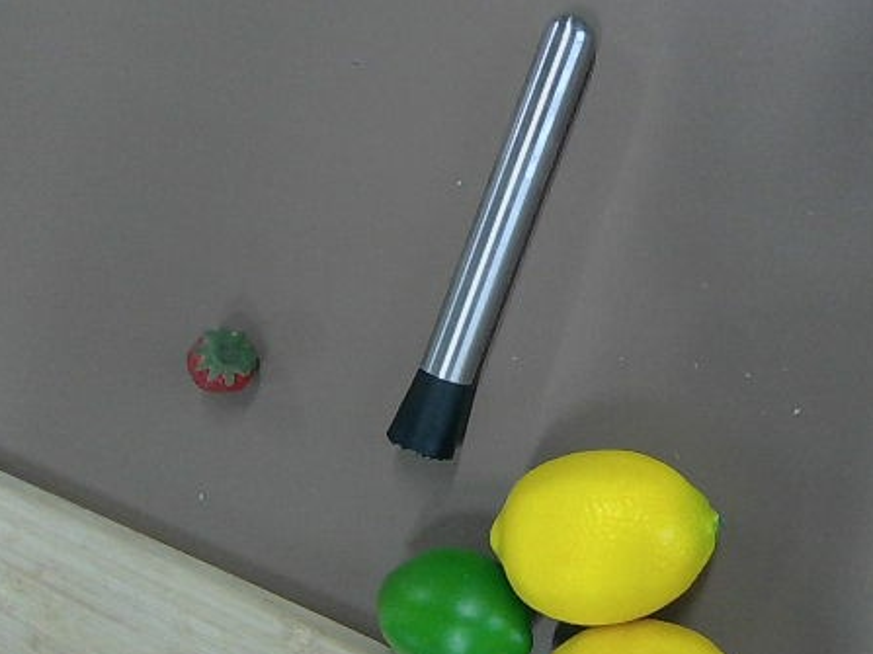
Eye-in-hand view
Distance (the lime at pixel (454,615), the steel muddler at pixel (497,239))	0.159 meters
the lime at pixel (454,615)/the strawberry at pixel (221,362) farther from lens	The strawberry
grip width for the strawberry at pixel (221,362)	0.033 meters
estimated depth of the steel muddler at pixel (497,239)	0.402 meters
